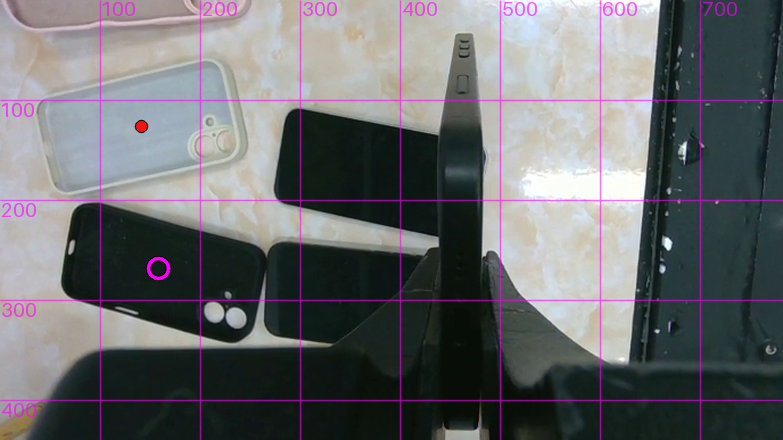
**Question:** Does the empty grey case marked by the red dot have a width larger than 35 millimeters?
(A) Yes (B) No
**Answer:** (A)

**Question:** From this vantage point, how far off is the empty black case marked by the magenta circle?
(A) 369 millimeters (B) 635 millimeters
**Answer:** (A)

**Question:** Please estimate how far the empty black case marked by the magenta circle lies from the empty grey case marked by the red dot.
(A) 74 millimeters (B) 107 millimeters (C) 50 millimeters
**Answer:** (B)

